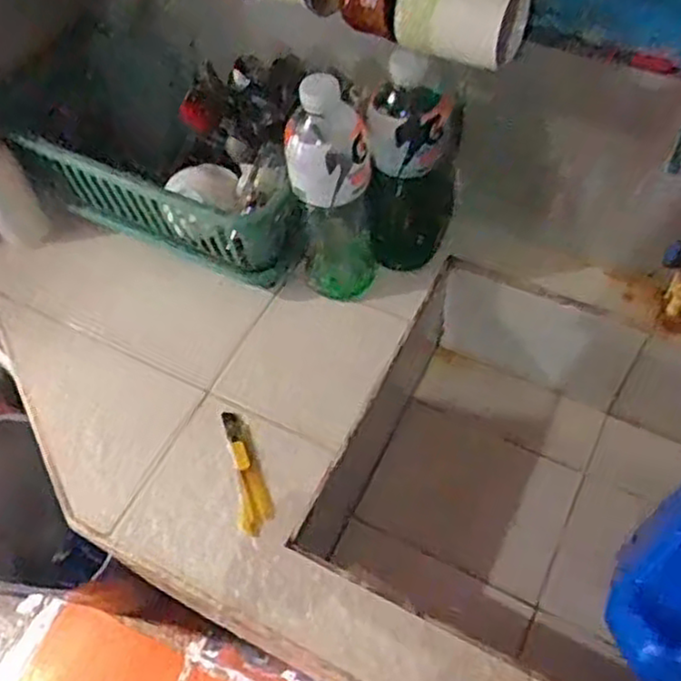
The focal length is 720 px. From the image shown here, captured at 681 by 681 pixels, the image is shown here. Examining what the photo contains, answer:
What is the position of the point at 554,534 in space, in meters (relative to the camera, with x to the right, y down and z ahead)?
(0.290, 0.263, 0.971)

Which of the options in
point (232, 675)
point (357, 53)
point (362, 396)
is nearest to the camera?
point (357, 53)

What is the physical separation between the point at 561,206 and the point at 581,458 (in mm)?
366

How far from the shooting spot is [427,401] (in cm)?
107.4

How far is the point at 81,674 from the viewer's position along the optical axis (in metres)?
1.511

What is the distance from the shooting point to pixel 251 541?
769mm

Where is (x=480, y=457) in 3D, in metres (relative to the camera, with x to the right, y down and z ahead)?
(0.203, 0.169, 1.034)

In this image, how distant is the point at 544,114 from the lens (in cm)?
79.6

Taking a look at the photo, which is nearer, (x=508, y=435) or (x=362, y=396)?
(x=362, y=396)

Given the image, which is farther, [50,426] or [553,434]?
[553,434]

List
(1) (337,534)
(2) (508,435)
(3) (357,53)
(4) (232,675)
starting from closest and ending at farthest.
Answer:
1. (3) (357,53)
2. (1) (337,534)
3. (2) (508,435)
4. (4) (232,675)

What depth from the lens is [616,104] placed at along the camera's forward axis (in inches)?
30.10

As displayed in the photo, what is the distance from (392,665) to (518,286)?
50.3 cm

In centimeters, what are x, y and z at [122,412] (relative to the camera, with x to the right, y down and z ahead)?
(-25.9, 8.5, 84.8)

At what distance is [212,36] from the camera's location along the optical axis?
877mm

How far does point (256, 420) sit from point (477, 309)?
37.4cm

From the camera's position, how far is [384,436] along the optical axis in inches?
41.02

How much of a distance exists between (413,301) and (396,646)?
414 mm

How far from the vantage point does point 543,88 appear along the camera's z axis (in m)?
0.761

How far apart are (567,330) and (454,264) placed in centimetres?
17.7

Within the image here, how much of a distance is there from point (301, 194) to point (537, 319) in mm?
389

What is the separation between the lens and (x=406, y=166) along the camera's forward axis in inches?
31.20

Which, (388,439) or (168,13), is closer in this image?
(168,13)
